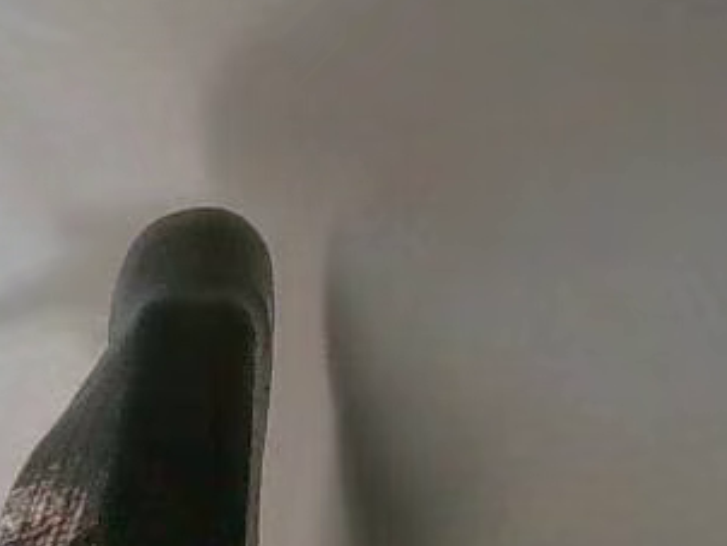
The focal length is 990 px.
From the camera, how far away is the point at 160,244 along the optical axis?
97mm

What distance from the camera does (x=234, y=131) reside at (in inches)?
4.45

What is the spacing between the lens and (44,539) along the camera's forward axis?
6.5 centimetres

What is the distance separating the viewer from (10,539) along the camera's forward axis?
2.62 inches

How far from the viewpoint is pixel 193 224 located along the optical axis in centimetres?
9.9

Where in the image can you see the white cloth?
(598,119)
